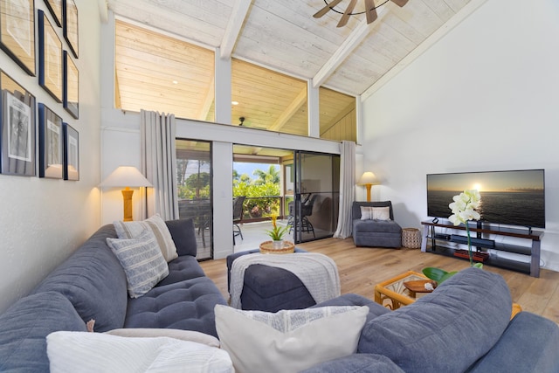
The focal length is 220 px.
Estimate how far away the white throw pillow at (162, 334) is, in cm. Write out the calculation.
Opposite edges: (104, 332), (219, 344)
Actual size ≈ 39.4 cm
Size in pixels = √((219 - 104)² + (344 - 332)²) = 116 px
Depth = focal length · actual size / size in pixels = 220 · 39.4 / 116 = 74.7 cm
